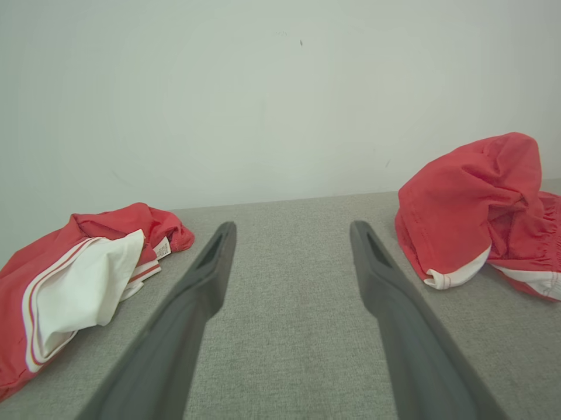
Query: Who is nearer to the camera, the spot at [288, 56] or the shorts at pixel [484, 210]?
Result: The shorts at pixel [484, 210]
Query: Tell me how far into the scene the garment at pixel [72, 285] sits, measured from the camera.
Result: 9.8 inches
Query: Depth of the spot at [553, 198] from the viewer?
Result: 12.9 inches
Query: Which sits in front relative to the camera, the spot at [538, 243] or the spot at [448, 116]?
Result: The spot at [538, 243]
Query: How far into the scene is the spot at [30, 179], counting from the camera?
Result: 24.2 inches
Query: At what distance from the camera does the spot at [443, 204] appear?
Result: 11.1 inches
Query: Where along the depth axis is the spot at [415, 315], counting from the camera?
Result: 2.8 inches
